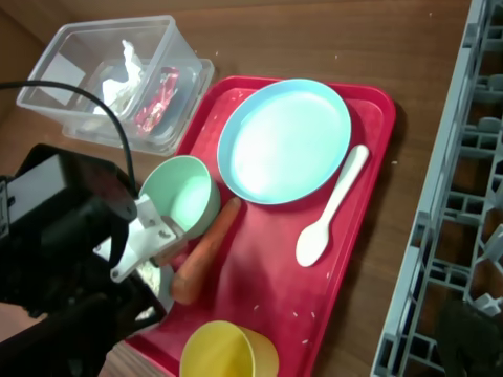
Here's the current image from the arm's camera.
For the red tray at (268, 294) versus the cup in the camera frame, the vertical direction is up.
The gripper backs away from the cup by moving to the right.
